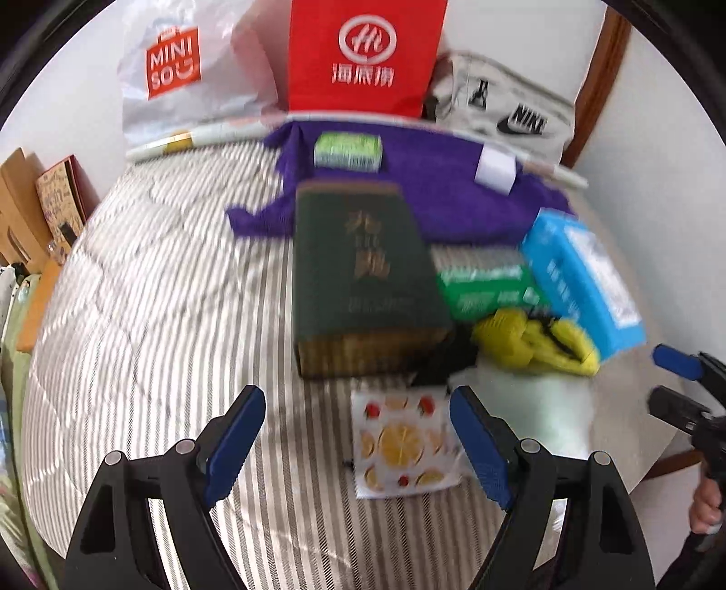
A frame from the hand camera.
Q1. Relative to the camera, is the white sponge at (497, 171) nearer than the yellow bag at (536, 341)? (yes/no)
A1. No

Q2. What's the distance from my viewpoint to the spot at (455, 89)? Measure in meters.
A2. The spot at (455, 89) appears at a camera distance of 0.345 m.

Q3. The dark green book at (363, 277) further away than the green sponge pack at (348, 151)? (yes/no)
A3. No

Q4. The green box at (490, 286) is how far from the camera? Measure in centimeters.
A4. Measured from the camera, the green box at (490, 286) is 22.8 cm away.

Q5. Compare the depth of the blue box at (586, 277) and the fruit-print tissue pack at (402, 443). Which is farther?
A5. Between the blue box at (586, 277) and the fruit-print tissue pack at (402, 443), the object deeper in the scene is the blue box.

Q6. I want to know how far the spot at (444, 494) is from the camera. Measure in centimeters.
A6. The camera sees the spot at (444, 494) at a depth of 14.2 cm.

